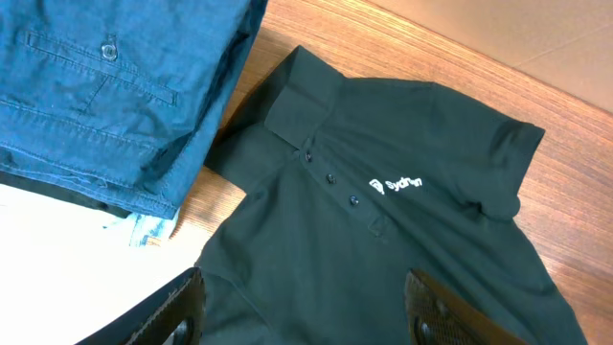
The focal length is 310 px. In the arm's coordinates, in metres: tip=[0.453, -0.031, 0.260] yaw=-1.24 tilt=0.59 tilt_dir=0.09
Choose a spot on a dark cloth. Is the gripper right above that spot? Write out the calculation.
Dark cloth: pixel (311, 254)
Where the gripper would land: (269, 228)
Offset right in the picture: about 0.050 m
Offset up in the picture: about -0.030 m
Picture right, in the arm's axes = (cos(yaw), sin(yaw)) = (cos(-1.24), sin(-1.24)) = (0.325, -0.946)
Picture up, in the arm's axes = (-sin(yaw), cos(yaw)) = (0.946, 0.325)
Move = offset right * picture right + offset up * picture up = 0.050 * (0.325, -0.946) + (-0.030) * (0.946, 0.325) = (-0.012, -0.057) m
Target = tip + move = (0.453, -0.031) + (-0.012, -0.057) = (0.441, -0.088) m
Distance to move = sqrt((-0.012)^2 + (-0.057)^2) = 0.058 m
Lined up (within 0.02 m)? 0.058 >= 0.02, so no
